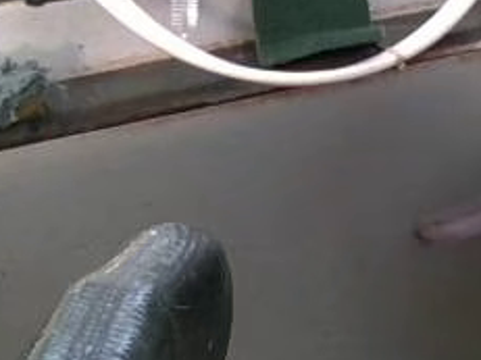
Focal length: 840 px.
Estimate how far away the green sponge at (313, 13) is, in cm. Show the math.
True span ≈ 6.0 cm
Endpoints: (255, 19), (369, 9)
Apparent span = √((369 - 255)² + (19 - 9)²) = 114 px
Distance = focal length × true span / apparent span = 840 × 6.0 / 114 = 44.2 cm
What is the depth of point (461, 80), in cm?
43.2
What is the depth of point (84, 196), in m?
0.394
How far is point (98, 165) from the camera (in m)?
0.392
